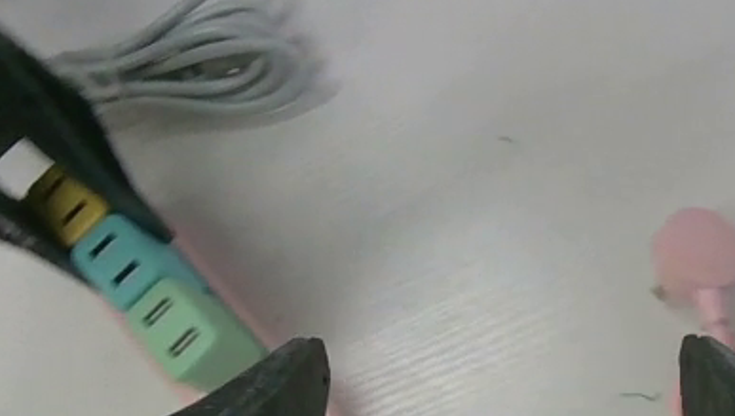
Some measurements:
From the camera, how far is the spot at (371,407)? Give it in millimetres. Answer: 363
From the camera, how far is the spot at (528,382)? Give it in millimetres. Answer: 342
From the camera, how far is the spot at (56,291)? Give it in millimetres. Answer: 447
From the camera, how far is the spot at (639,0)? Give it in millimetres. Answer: 395
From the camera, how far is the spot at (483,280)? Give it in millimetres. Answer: 367
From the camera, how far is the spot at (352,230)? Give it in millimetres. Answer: 400
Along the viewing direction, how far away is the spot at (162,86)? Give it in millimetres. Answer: 438
